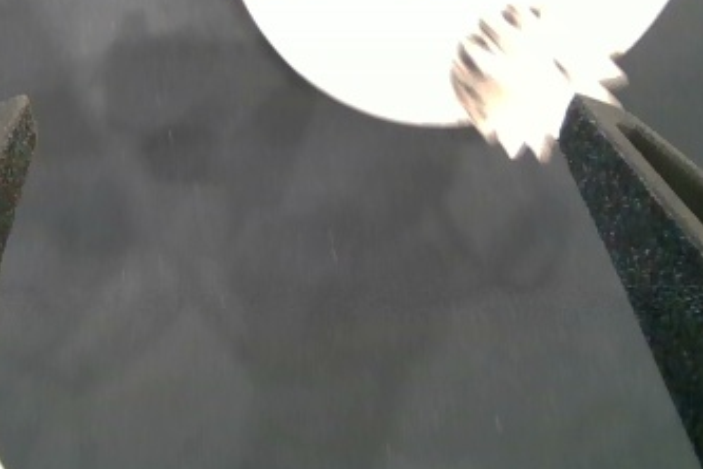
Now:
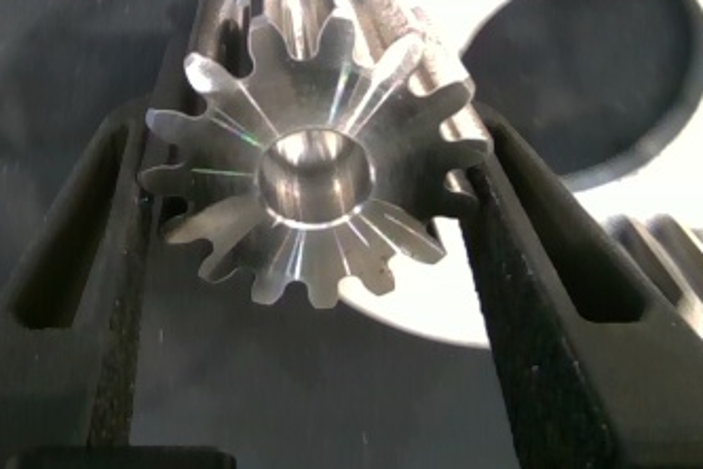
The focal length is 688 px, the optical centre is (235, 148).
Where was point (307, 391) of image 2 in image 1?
[287, 189]
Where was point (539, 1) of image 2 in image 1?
out of view
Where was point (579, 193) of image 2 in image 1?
out of view
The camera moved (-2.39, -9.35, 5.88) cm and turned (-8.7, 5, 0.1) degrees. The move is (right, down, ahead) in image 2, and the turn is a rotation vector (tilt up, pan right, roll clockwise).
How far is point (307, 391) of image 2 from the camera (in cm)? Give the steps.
Match in image 1: (287, 189)
Lens distortion: small
Without the rotation = (287, 189) rotated by (8.7, -5, -0.1) degrees = (227, 84)
Parallax in y = 84 - 391 = -307 px
Pixels from centre = 84 - 148 = -64 px
Depth = (focal length * move down - pixels from centre * move ahead) / parallax = (688 * (-9.35) - (-64) * 5.88) / (-307) = (-6432.8 - (-376.32)) / (-307) = -6056.48 / (-307) = 19.7 cm
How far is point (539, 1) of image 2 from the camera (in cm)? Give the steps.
Match in image 1: out of view, so can't triangulate
Estimated depth ≈ 13.5 cm
